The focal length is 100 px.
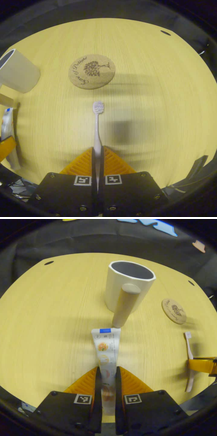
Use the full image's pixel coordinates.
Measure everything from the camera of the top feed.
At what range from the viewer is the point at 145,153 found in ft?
0.502

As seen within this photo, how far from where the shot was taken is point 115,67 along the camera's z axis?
0.196 m

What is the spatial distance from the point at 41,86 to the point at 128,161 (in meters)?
0.258

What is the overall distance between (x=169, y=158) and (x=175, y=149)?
2.4 centimetres

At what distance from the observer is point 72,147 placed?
0.508ft

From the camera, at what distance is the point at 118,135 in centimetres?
16.1

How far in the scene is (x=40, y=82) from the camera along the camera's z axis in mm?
189

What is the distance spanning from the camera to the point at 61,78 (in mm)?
190

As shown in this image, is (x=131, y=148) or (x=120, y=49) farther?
(x=120, y=49)

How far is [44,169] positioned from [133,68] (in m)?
0.317

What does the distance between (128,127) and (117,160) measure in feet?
0.235

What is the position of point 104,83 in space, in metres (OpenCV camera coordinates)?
(-0.006, -0.054, 0.183)

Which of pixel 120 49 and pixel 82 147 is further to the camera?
pixel 120 49

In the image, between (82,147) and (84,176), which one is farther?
(82,147)

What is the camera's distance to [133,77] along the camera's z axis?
189 millimetres

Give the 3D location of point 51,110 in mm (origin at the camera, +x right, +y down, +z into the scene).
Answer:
(-112, 3, 172)

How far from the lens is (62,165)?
144mm
